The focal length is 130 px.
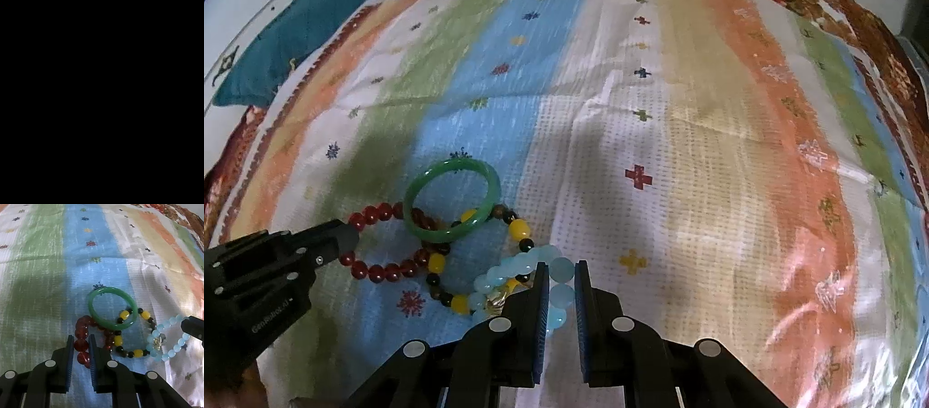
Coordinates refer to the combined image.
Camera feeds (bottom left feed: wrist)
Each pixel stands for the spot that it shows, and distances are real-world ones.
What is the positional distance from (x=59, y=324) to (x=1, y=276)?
0.430ft

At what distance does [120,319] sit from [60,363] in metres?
0.12

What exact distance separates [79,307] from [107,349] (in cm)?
7.0

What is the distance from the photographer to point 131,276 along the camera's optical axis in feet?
0.76

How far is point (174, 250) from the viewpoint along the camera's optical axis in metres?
0.36

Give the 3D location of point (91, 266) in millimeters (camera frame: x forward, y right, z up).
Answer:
(216, -16, 67)

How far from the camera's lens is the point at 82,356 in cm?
11.2

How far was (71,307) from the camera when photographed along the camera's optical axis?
17.9 centimetres

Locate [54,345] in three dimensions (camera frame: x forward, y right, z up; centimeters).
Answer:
(14.6, -5.7, -4.9)

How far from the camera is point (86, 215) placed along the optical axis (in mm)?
307

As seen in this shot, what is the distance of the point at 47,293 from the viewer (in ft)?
0.58

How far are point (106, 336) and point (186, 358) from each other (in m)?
0.16

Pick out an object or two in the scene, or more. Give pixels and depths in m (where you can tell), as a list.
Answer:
- striped cloth [36, 273]: 0.185 m
- green bangle [112, 310]
- yellow-and-black bracelet [137, 352]
- glossy dark-red bead bracelet [80, 344]

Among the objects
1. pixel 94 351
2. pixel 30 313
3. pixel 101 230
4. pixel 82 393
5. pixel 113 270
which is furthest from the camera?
pixel 101 230

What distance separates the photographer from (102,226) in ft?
0.96

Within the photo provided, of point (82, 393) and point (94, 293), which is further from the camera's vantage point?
point (94, 293)

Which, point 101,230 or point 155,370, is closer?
point 155,370

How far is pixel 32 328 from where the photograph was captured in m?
0.15
